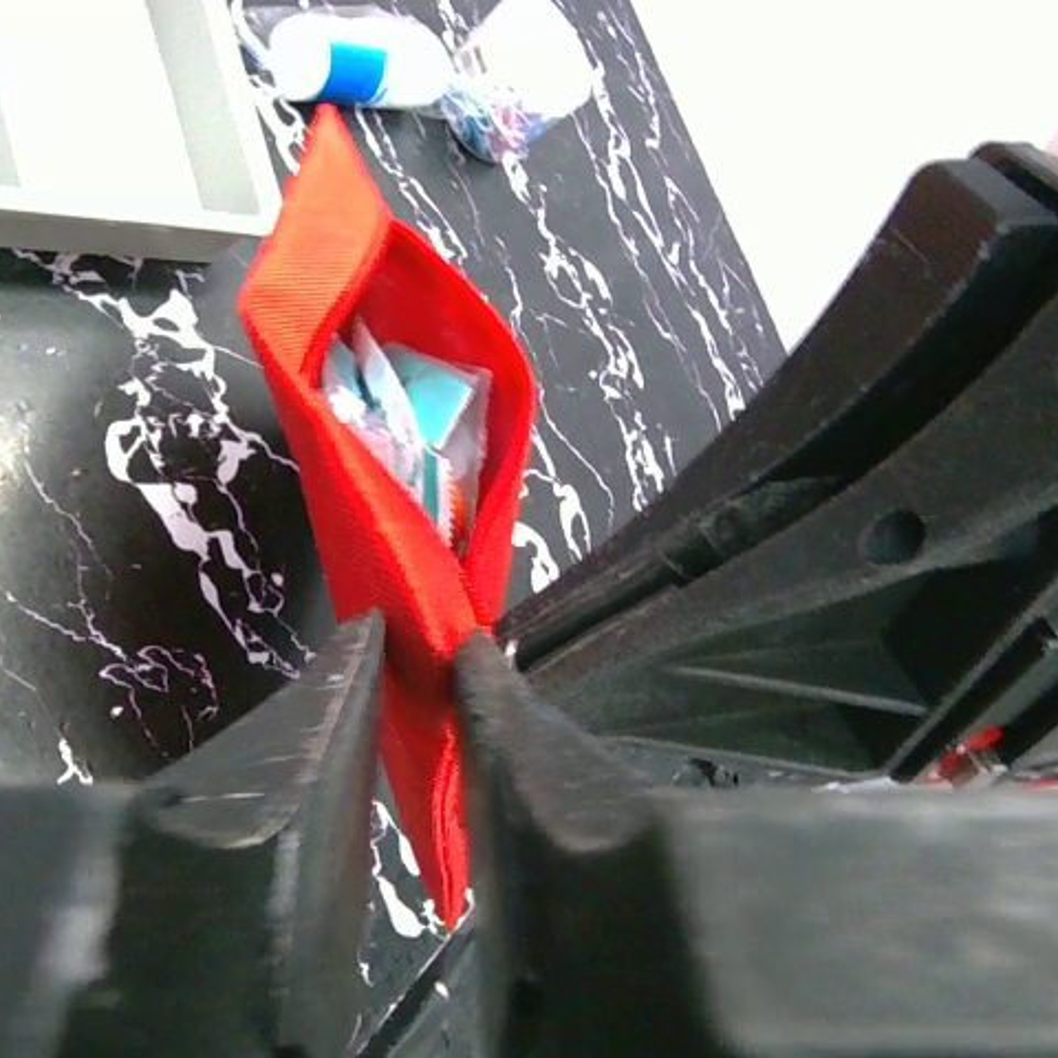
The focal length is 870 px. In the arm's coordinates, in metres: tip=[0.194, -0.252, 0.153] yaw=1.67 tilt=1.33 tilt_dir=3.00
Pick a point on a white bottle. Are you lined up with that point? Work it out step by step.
White bottle: pixel (364, 60)
Where the gripper would land if lowered vertically: (85, 726)
Error right in the picture ≈ 0.059 m
Error up in the picture ≈ 0.272 m
Picture right, in the arm's axes = (cos(yaw), sin(yaw)) = (cos(1.67), sin(1.67)) = (-0.099, 0.995)
Picture up, in the arm's axes = (-sin(yaw), cos(yaw)) = (-0.995, -0.099)
Move = error right * picture right + error up * picture up = 0.059 * (-0.099, 0.995) + 0.272 * (-0.995, -0.099) = (-0.276, 0.032) m
Target = tip + move = (0.194, -0.252) + (-0.276, 0.032) = (-0.082, -0.220) m
Distance to move = sqrt((-0.276)^2 + 0.032^2) = 0.278 m
Lined up (within 0.02 m)? 0.278 >= 0.02, so no
